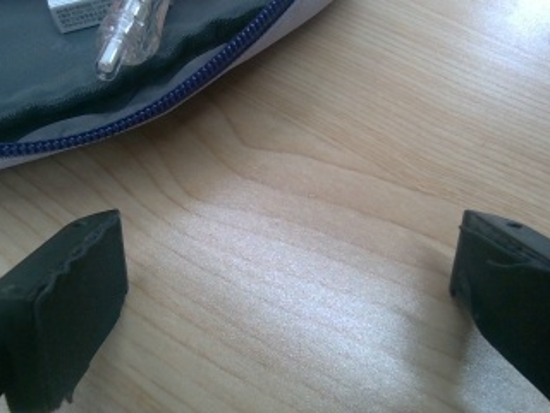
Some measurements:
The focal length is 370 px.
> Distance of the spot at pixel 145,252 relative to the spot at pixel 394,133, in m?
Close to 0.087 meters.
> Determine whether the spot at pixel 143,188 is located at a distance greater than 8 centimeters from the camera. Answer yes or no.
yes
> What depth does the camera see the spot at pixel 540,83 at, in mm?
The depth is 138 millimeters.
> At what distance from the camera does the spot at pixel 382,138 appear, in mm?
About 124 millimeters.
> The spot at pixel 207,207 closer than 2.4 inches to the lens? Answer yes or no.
no
